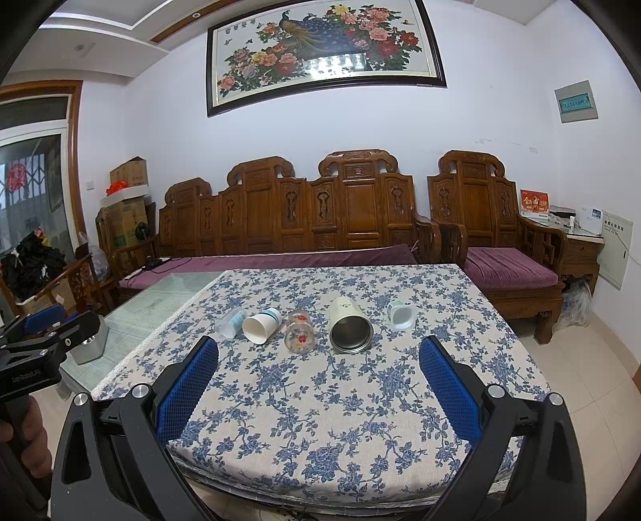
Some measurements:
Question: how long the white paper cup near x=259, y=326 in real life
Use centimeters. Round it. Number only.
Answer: 10

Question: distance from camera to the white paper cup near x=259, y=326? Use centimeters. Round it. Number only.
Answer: 54

